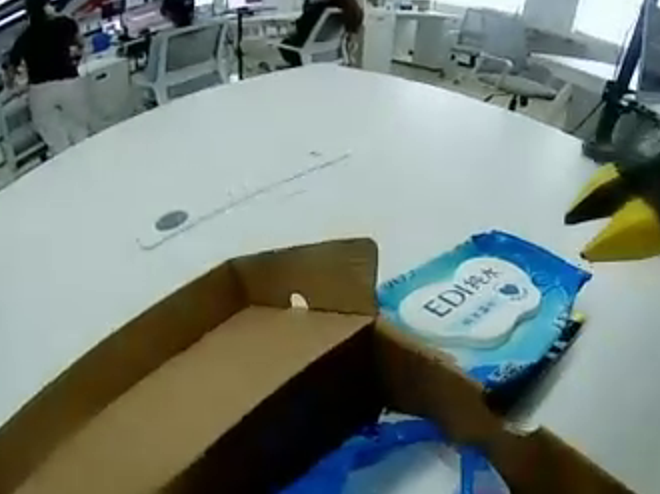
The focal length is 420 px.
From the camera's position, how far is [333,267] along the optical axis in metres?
0.227

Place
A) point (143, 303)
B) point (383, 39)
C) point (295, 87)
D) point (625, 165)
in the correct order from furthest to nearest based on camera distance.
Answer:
1. point (383, 39)
2. point (295, 87)
3. point (143, 303)
4. point (625, 165)

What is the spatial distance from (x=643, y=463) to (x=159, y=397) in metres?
0.317

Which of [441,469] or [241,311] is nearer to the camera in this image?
[441,469]

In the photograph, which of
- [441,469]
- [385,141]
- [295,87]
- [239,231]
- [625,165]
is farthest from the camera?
[295,87]

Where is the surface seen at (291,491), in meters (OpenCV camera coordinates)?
(-0.022, 0.106, 0.166)

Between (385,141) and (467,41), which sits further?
(467,41)

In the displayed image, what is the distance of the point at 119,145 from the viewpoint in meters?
0.736

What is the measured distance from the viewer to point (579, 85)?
1745mm

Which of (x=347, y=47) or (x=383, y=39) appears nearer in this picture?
(x=347, y=47)

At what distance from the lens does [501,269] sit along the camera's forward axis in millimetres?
304

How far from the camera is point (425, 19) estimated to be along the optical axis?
4.024 meters

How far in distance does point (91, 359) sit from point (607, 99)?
3.302 feet

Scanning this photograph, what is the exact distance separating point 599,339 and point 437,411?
0.666 ft

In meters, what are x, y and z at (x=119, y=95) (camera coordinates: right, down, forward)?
(-1.420, -1.098, 2.450)

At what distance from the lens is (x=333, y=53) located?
2.703m

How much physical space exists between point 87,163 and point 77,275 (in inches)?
15.27

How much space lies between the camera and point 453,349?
0.790ft

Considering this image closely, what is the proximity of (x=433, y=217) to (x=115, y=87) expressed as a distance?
2.741m

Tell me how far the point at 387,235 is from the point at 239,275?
0.523 feet

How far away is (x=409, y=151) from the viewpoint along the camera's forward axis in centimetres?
58.7

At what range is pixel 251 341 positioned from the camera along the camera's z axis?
23.8 centimetres

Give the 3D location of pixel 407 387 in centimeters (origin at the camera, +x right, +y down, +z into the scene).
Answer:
(3.6, 6.7, 19.1)
